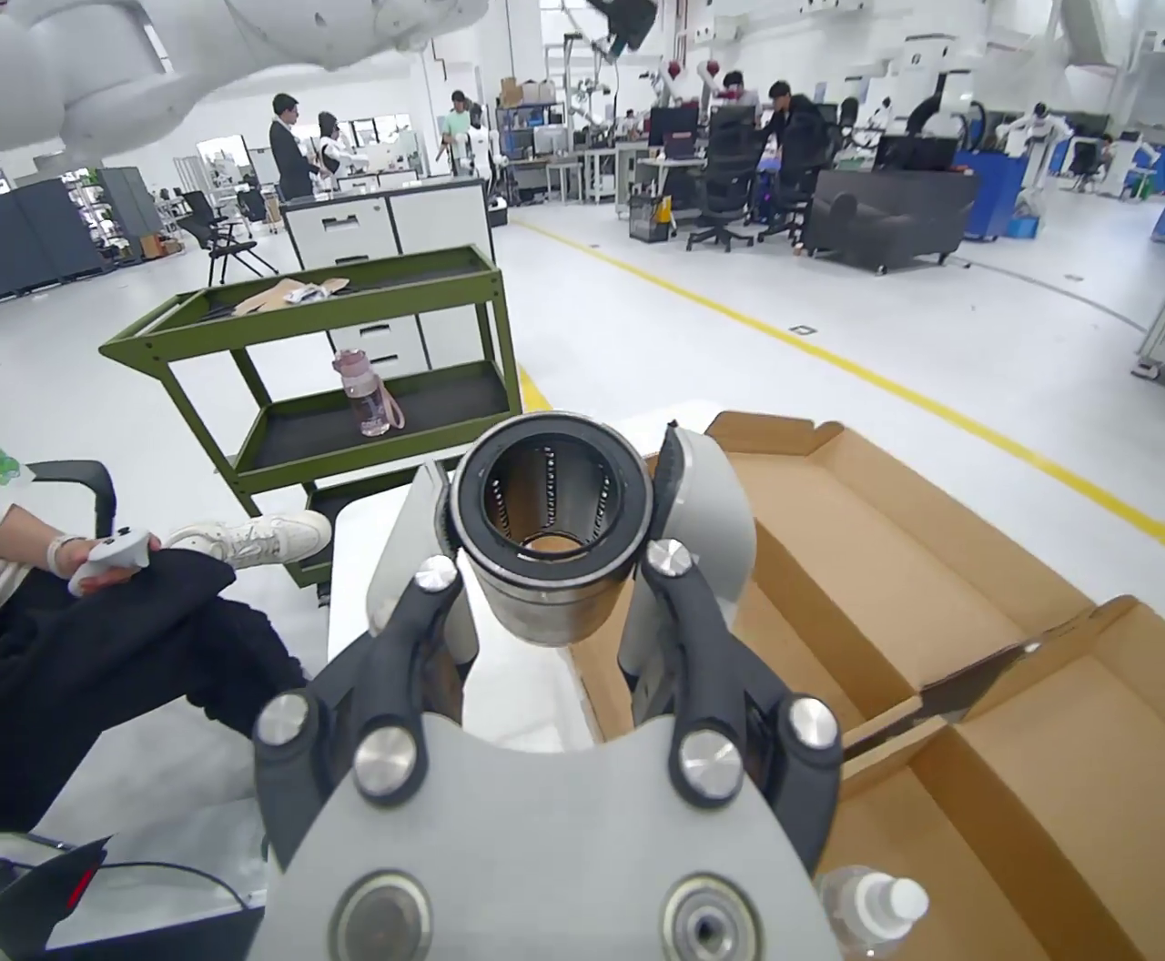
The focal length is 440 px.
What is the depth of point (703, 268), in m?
3.231
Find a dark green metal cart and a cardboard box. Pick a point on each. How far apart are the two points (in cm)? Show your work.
Dark green metal cart: at (305, 439), depth ≈ 106.4 cm
Cardboard box: at (879, 589), depth ≈ 36.0 cm
Difference in the image plane ≈ 94.1 cm
Depth difference = 106.4 - 36.0 = 70.4 cm
Total distance = √(difference in the image plane² + depth difference²) = √(94.1² + 70.4²) = 117.5 cm
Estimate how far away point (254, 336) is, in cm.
74.9
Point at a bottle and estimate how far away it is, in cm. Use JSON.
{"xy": [871, 909], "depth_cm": 16.5}
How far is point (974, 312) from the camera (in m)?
2.280
